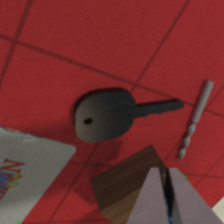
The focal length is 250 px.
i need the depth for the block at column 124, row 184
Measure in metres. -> 0.129
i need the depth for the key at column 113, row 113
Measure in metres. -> 0.110
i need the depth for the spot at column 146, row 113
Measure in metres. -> 0.117
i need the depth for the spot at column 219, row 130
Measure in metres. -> 0.152
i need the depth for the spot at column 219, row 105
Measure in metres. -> 0.137
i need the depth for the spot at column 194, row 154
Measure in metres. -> 0.160
